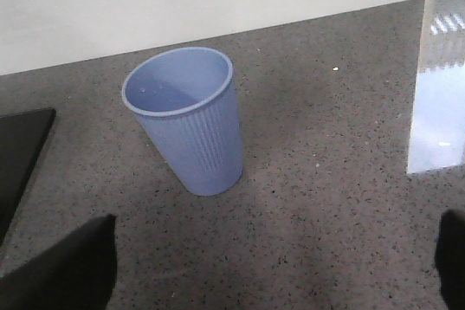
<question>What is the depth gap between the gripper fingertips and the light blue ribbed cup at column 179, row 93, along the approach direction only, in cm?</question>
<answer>24</answer>
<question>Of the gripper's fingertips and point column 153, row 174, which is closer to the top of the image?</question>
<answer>point column 153, row 174</answer>
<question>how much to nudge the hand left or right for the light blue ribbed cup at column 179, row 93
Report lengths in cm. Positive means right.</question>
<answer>-8</answer>
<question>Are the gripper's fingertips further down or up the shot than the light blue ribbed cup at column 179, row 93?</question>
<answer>down</answer>
